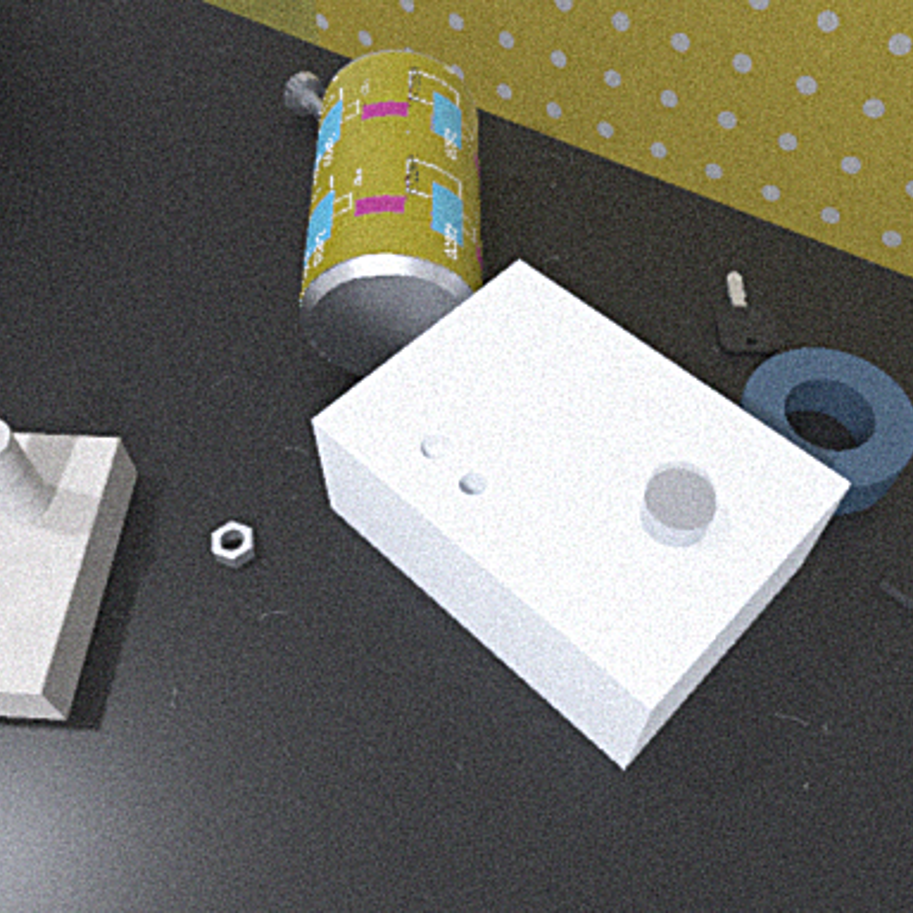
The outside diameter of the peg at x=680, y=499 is 21 millimetres.
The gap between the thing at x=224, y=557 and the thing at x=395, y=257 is 71 millimetres.
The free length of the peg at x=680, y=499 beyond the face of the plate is 10 millimetres.
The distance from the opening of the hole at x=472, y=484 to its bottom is 7 millimetres.
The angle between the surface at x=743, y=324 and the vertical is 90°.
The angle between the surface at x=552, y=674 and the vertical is 0°.
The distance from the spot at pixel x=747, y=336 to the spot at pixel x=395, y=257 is 150 millimetres.
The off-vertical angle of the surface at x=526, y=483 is 90°.
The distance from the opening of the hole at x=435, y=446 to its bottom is 4 millimetres.
